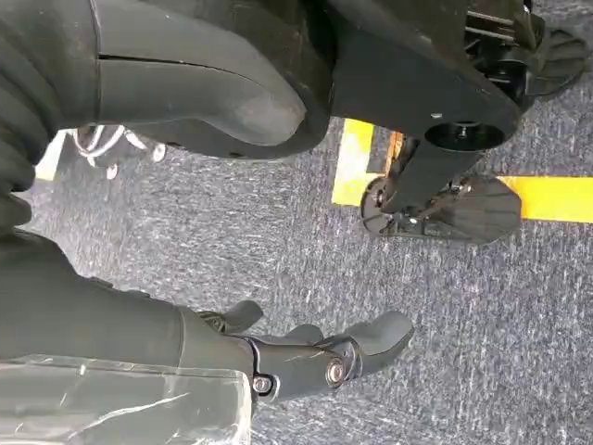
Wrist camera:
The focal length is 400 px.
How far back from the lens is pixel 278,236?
About 84.7 centimeters.
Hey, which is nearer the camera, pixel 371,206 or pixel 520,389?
Pixel 520,389, by the look of it.
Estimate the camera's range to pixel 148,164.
I'd estimate 113.1 centimeters.
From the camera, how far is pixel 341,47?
Approximately 17.1 centimeters.
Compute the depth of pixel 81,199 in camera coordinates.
It's 128.4 centimeters away.
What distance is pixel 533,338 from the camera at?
The camera is 55.7 centimeters from pixel 533,338.
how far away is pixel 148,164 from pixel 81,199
Approximately 32.4 centimeters.
